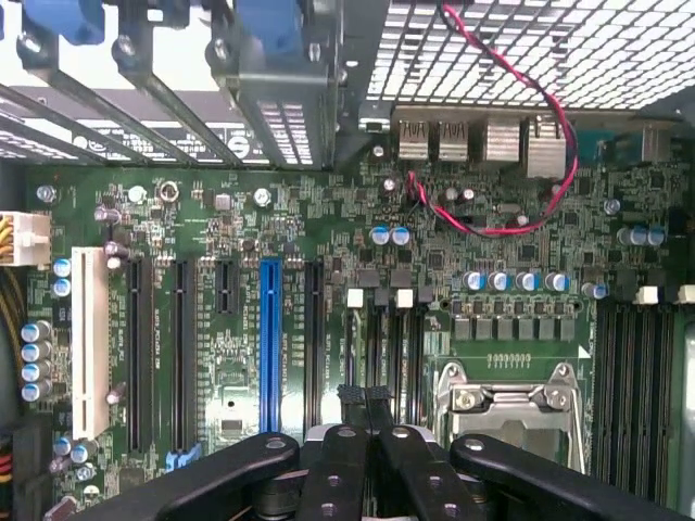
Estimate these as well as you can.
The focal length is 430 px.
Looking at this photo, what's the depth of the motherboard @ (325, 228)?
20.6 centimeters.
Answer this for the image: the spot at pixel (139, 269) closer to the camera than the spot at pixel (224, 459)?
Nope.
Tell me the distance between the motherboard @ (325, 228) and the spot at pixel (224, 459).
13.0 centimeters.
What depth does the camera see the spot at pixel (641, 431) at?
21.3 centimeters.
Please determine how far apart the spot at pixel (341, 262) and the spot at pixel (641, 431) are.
17.4 centimeters.
